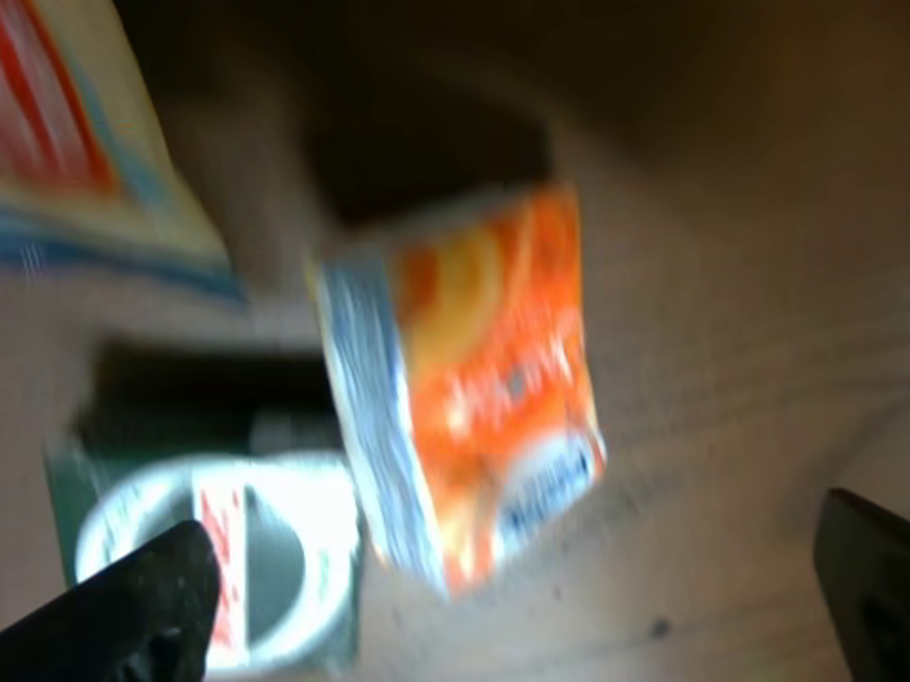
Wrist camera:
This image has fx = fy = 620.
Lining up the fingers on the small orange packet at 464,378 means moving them 6 millimetres to the left and 16 millimetres up.
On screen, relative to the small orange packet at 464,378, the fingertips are lower.
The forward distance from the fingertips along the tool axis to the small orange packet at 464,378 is 30 millimetres.
